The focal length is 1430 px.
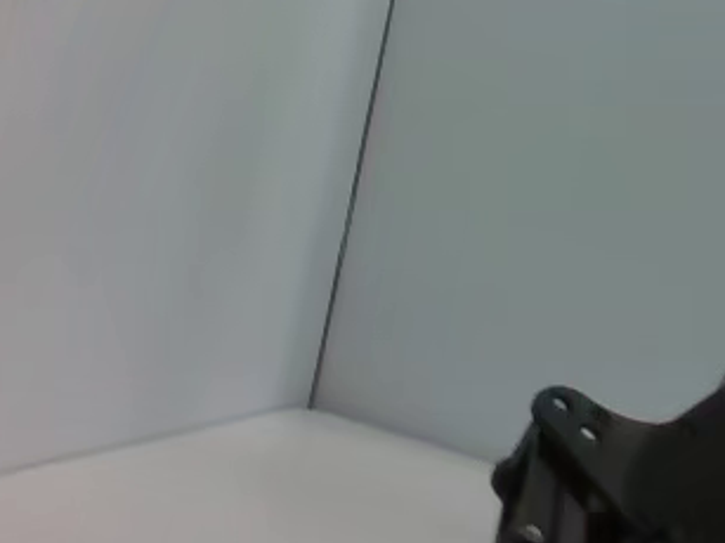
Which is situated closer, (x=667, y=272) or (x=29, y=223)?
(x=29, y=223)

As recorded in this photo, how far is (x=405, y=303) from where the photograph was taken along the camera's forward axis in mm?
977

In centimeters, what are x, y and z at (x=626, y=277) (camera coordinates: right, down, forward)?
(16.6, 0.4, 89.7)

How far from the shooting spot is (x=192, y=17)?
768 millimetres

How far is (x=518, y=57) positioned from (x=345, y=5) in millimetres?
116

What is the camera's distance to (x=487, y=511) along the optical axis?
83.8 cm

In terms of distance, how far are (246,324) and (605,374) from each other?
228mm

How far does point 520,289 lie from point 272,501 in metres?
0.24

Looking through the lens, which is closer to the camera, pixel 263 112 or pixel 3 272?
pixel 3 272

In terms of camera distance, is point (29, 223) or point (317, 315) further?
point (317, 315)

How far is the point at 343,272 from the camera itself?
3.283 feet

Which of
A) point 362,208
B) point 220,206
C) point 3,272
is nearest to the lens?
point 3,272

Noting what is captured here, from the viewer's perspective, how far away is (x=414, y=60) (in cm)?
96.3

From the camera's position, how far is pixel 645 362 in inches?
35.27

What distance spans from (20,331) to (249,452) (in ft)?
0.65

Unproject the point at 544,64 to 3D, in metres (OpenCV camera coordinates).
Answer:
(0.117, -0.133, 0.916)

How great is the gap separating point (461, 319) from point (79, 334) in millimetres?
291

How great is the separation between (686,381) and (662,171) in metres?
0.13

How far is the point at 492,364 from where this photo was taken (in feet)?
3.11

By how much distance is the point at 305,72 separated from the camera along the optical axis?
0.89 m

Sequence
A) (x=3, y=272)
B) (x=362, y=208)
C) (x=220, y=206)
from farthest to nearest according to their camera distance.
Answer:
(x=362, y=208) → (x=220, y=206) → (x=3, y=272)

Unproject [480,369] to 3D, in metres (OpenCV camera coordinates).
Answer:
(0.078, 0.065, 0.952)

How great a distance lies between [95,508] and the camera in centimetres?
71.1
